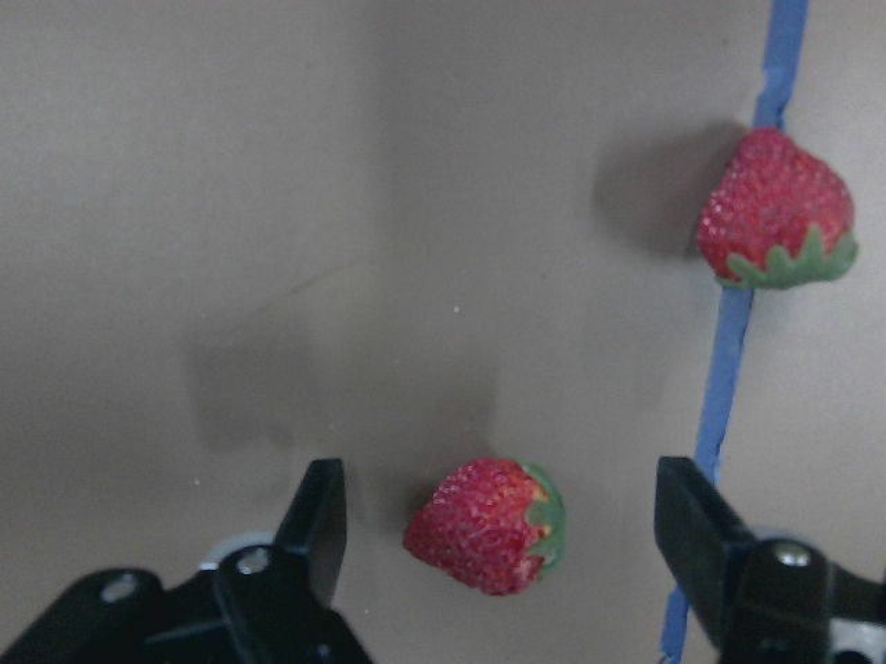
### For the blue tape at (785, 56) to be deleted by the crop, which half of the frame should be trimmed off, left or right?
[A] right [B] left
A

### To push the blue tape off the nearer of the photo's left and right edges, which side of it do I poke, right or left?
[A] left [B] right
A

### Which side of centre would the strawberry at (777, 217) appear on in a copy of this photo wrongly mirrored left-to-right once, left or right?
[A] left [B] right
A

